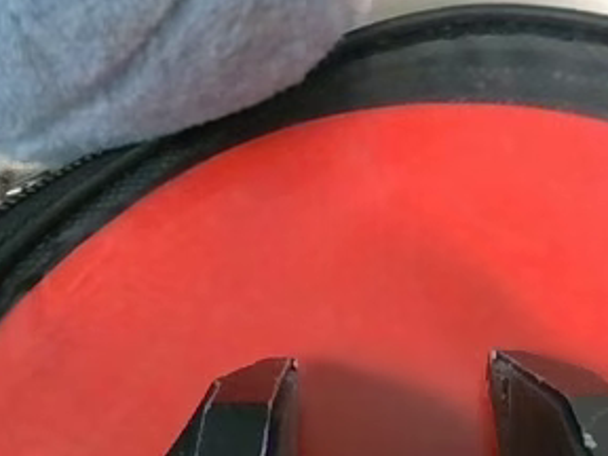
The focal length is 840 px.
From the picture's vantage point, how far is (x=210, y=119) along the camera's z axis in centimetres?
12.0

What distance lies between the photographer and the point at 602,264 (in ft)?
0.362

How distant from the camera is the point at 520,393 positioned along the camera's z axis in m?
0.090

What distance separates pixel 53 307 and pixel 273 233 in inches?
1.25

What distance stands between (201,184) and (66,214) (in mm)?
19

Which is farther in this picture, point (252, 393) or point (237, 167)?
point (237, 167)

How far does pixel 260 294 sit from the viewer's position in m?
0.112

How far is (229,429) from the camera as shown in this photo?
7.6 cm

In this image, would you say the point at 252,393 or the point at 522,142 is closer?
the point at 252,393

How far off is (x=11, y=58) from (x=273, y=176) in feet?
0.128

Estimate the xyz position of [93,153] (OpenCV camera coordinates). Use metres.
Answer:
(-0.032, -0.011, 0.127)

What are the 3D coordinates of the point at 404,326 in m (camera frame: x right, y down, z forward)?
(0.013, 0.013, 0.108)

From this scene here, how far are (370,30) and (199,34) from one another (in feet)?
0.090

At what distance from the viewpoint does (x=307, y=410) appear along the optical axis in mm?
104

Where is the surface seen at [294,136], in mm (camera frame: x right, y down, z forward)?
(-1, -13, 119)

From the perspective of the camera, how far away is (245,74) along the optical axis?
11.7 centimetres

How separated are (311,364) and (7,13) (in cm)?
6.0

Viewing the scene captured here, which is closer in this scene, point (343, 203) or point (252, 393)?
point (252, 393)

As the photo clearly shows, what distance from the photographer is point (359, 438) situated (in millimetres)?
102

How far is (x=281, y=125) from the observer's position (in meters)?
0.120

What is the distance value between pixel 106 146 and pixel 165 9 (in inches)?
0.99
